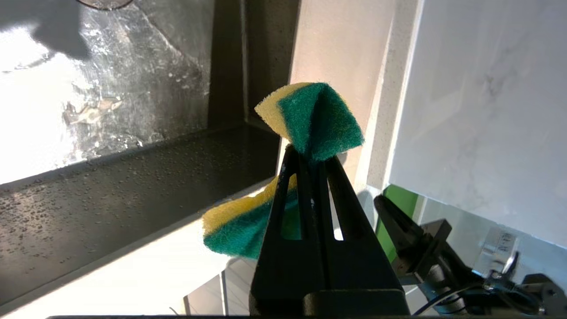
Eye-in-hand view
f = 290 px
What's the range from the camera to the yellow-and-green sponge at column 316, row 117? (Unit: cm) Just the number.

12.5

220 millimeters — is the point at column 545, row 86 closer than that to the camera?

no

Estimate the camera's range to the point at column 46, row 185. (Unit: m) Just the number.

0.375

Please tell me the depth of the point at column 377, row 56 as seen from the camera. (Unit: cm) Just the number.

53.2

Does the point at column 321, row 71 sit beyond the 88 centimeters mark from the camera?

no

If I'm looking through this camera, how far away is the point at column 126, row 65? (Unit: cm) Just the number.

42.7

